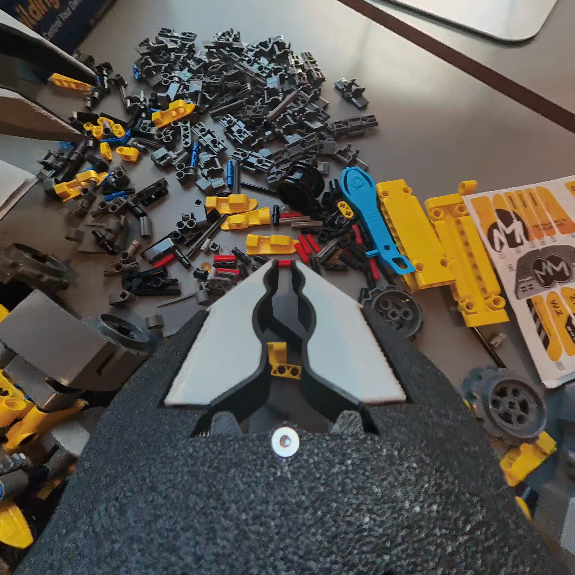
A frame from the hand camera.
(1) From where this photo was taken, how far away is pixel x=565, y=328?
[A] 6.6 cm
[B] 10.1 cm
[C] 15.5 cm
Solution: [C]
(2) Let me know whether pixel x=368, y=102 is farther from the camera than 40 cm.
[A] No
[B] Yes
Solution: [A]
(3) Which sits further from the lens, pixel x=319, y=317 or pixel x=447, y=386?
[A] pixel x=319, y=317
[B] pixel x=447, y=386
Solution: [A]
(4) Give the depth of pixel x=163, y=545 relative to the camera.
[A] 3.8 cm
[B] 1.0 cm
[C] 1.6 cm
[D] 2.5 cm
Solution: [A]
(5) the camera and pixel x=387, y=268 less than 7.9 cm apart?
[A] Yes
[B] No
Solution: [B]
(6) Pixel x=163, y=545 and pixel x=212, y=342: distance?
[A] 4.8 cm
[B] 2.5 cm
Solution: [A]
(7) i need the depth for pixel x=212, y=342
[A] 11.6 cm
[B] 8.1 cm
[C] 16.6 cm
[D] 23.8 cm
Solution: [B]
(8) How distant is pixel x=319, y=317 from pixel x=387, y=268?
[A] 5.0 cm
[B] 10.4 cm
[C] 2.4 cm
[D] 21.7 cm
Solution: [B]
